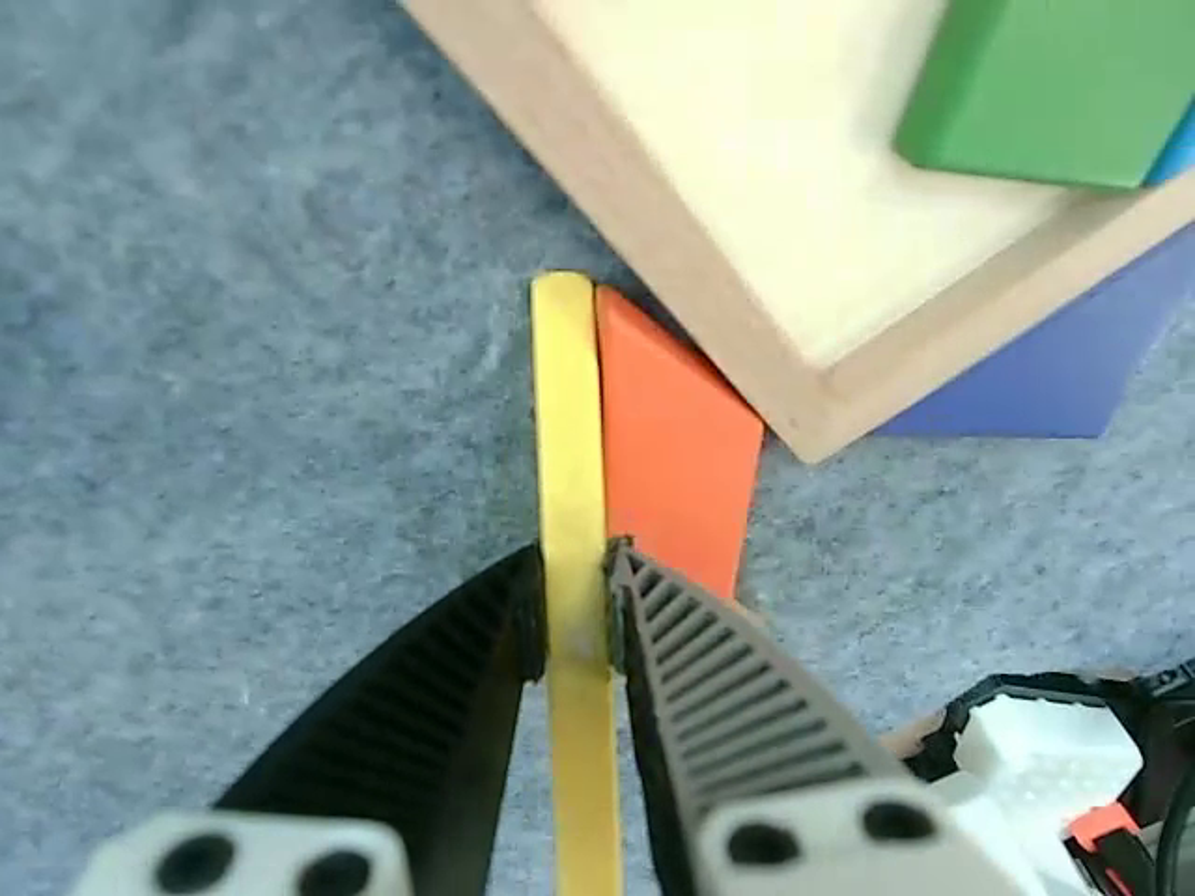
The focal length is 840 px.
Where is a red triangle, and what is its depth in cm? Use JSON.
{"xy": [682, 439], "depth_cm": 13.1}
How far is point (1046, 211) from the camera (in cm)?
12.4
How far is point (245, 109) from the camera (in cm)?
9.5
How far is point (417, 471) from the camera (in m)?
0.14
